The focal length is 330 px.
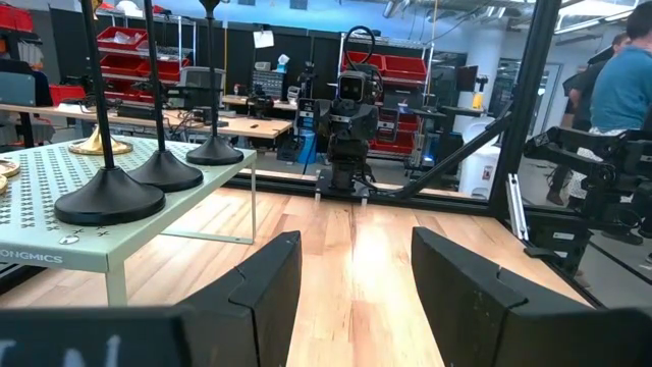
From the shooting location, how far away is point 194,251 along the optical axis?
0.483 m

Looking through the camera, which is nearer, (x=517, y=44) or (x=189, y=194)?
(x=189, y=194)

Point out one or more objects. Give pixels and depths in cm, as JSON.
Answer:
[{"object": "black bases", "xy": [108, 196], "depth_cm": 21.9}]

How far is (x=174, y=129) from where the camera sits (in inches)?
77.01

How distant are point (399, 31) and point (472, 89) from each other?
124.9cm

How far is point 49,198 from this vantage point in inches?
9.72

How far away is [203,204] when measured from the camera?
2.157 ft

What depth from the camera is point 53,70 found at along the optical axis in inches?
173.35

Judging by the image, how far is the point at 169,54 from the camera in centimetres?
460.3

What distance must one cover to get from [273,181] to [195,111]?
163.2 centimetres

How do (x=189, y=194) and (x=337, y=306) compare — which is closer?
(x=189, y=194)

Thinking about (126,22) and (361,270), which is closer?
(361,270)

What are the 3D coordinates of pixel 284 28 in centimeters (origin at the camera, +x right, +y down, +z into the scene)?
(-55.2, -200.7, 415.4)

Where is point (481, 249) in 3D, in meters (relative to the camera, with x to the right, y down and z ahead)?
(0.273, 0.112, 0.587)

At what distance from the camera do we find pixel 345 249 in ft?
1.759

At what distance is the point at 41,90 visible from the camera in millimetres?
2114

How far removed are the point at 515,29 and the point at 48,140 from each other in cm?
504.8

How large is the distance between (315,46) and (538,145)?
3805 mm
